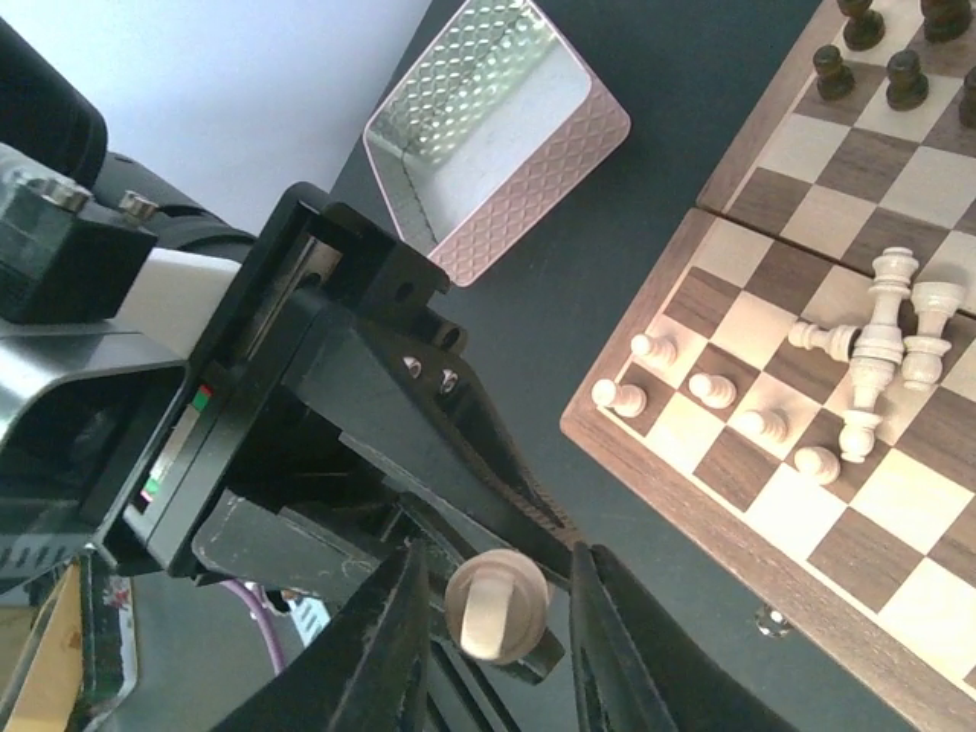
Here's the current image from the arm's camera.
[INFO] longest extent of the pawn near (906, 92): 0.027 m
